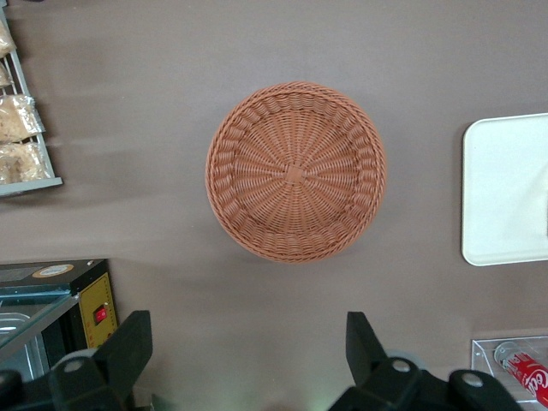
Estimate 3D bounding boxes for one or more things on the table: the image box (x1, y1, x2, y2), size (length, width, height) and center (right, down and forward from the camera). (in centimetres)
round wicker basket: [206, 82, 386, 263], [28.5, 28.1, 6.1], [3.5, -5.1, 56.5] cm

